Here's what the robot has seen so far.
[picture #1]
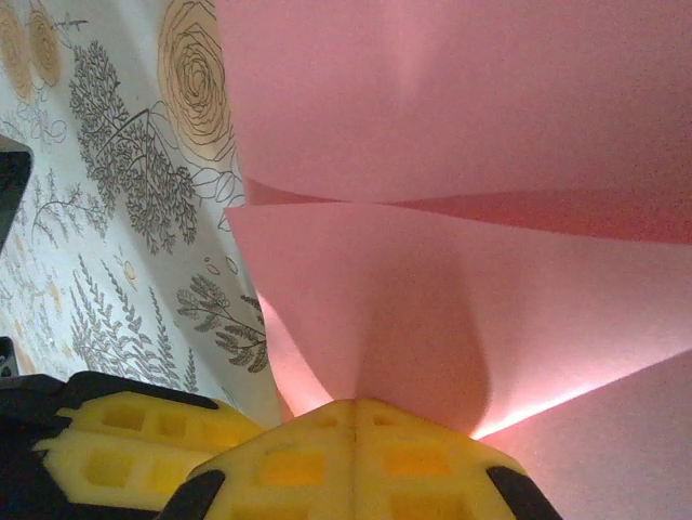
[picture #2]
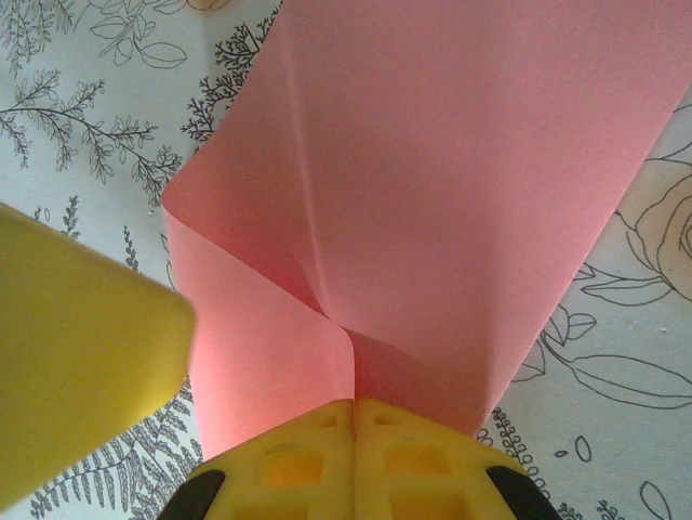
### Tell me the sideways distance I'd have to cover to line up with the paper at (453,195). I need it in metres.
right 0.022 m

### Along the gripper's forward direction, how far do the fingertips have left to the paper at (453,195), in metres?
about 0.019 m

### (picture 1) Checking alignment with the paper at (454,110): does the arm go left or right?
right

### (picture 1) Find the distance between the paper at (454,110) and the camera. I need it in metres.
about 0.062 m

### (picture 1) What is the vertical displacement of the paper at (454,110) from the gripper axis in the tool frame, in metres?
up 0.065 m

